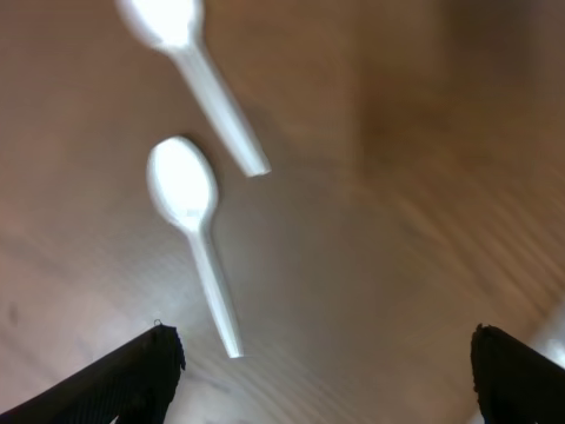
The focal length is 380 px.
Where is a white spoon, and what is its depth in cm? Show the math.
Position in the image: (179, 171)
Opposite edges: (166, 139), (239, 355)
Size in the image = sqrt((239 - 166)^2 + (355 - 139)^2) = 228 px
True size ≈ 17.2 cm
Depth = focal length * true size / size in the image = 380 * 17.2 / 228 = 28.7 cm
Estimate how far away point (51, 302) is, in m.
0.283
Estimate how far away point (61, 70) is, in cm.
27.2
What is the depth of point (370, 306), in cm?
29.9
